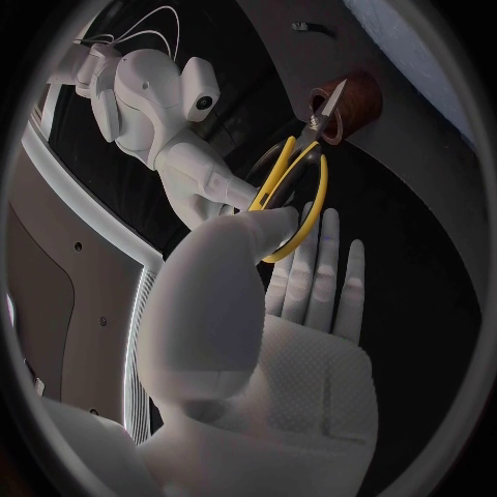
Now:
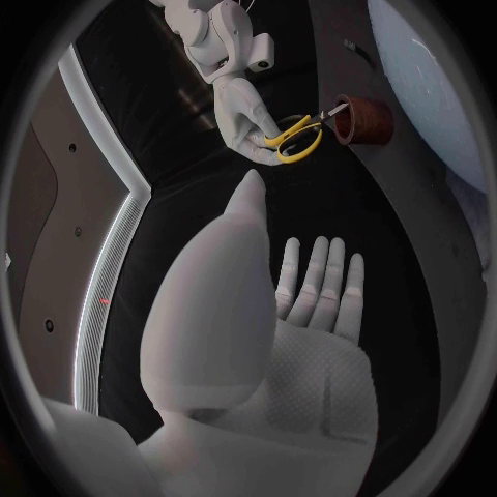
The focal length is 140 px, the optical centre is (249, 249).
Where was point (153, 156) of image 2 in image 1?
[156, 225]
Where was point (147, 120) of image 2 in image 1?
[140, 195]
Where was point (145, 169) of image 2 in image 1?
[152, 239]
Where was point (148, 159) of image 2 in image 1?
[152, 229]
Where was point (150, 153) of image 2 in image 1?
[152, 223]
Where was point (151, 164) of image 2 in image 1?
[156, 232]
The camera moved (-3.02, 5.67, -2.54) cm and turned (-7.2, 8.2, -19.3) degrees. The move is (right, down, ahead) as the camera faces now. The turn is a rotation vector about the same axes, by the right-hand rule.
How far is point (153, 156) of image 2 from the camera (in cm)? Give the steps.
Match in image 1: (156, 225)
Lens distortion: too large to triangulate
Depth by eye: about 107.8 cm
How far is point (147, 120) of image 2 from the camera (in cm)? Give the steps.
Match in image 1: (140, 195)
Lens distortion: too large to triangulate
Depth by eye: about 82.2 cm
